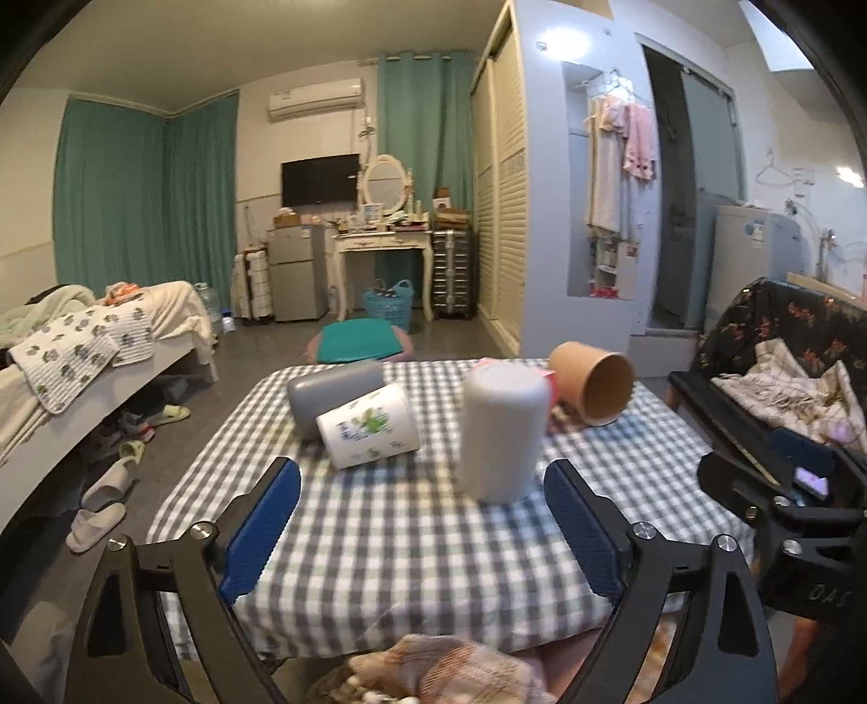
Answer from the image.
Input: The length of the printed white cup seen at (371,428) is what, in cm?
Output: The actual length of the printed white cup seen at (371,428) is close to 8.2 centimetres.
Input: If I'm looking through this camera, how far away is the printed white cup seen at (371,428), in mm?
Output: Along the camera's viewing axis, the printed white cup seen at (371,428) is 279 millimetres out.
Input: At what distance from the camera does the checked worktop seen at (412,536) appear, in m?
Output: The checked worktop seen at (412,536) sits 0.222 metres from the camera.
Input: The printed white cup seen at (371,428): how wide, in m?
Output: The printed white cup seen at (371,428) has a width of 0.057 metres.
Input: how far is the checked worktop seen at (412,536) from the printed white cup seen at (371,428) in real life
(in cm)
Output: The straight-line distance between the printed white cup seen at (371,428) and the checked worktop seen at (412,536) is 9.8 centimetres.
